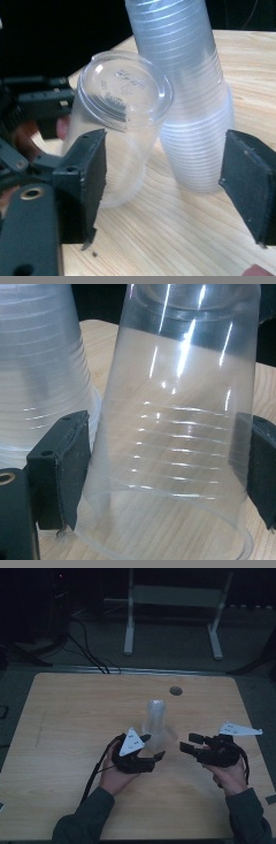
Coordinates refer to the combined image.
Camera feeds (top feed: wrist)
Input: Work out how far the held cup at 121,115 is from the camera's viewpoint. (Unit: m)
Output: The held cup at 121,115 lies at roughly 0.133 m from the camera.
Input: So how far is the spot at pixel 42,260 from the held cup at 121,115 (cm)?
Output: Measured point to point, the spot at pixel 42,260 and the held cup at 121,115 are 9.3 cm apart.
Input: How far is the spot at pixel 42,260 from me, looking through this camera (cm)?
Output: From the viewpoint of this photo, the spot at pixel 42,260 is 4.8 cm away.
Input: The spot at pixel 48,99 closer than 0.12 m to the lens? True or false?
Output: False.
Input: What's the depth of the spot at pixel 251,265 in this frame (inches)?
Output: The spot at pixel 251,265 lies at roughly 7.5 in from the camera.
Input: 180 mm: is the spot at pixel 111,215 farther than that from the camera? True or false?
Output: True.
